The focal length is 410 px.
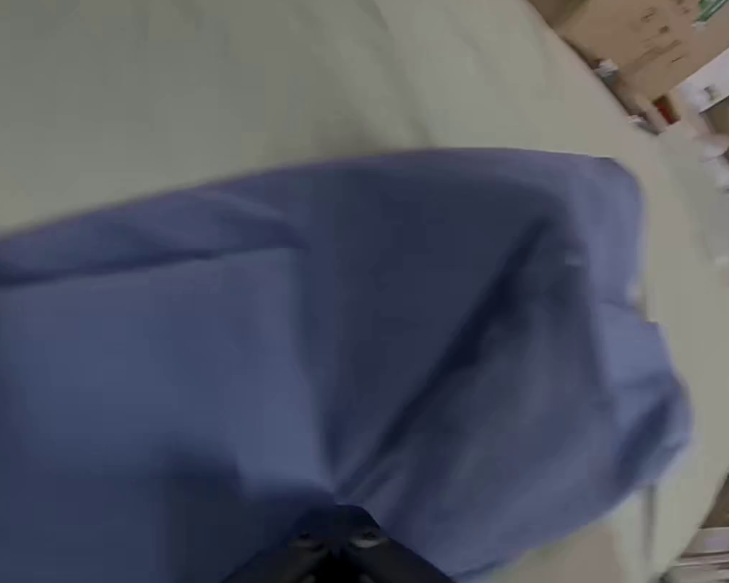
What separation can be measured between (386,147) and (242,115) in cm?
5.8

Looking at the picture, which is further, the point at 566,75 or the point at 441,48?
the point at 566,75

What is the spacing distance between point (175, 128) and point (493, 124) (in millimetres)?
174

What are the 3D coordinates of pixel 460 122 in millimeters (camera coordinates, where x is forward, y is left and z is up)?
(201, -50, 88)

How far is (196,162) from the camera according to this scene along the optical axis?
11.7cm

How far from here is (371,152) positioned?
0.156 metres

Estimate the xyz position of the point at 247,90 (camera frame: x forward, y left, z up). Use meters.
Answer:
(0.139, 0.042, 0.076)

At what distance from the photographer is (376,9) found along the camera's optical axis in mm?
220

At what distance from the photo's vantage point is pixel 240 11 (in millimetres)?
160

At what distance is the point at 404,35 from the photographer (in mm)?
219

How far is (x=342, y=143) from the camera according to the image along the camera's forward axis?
0.150 metres

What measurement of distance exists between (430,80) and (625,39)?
2.085ft

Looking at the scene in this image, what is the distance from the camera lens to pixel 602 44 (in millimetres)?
553

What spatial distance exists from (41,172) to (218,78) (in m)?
0.073

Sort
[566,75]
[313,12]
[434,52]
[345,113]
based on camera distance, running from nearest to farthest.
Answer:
[345,113] < [313,12] < [434,52] < [566,75]

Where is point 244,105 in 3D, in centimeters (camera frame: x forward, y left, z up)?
(13.5, 4.1, 6.8)

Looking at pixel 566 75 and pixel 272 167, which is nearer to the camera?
pixel 272 167

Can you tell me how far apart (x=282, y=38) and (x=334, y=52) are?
1.00 inches

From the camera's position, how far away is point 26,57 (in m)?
0.100

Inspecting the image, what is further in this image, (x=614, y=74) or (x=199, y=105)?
(x=614, y=74)

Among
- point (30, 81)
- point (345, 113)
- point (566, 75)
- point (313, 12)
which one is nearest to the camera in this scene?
point (30, 81)

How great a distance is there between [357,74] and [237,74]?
0.194ft

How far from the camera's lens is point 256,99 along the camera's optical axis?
5.46 inches
